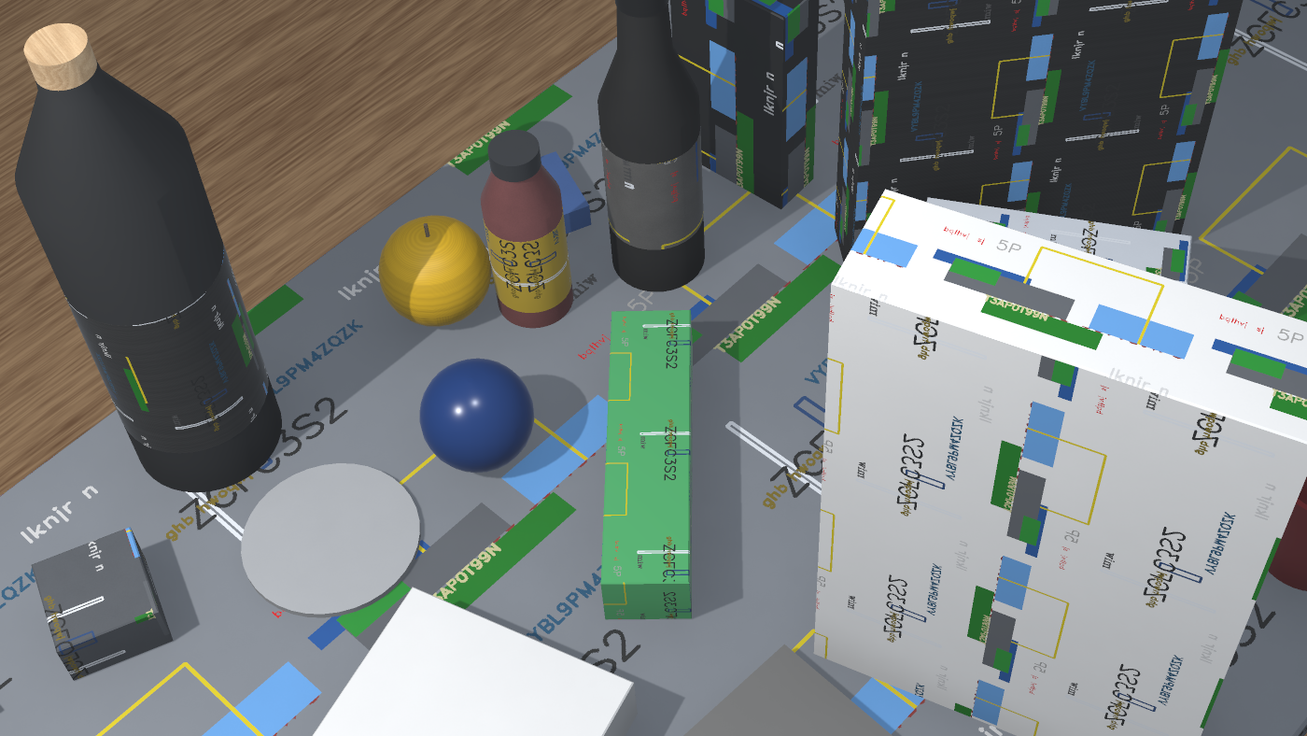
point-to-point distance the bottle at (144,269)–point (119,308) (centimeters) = 3.2
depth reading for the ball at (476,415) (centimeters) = 103.7
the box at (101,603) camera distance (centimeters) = 100.2
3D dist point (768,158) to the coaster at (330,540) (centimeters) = 37.0
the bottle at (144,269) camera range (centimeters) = 93.6
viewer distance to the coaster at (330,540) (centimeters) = 105.6
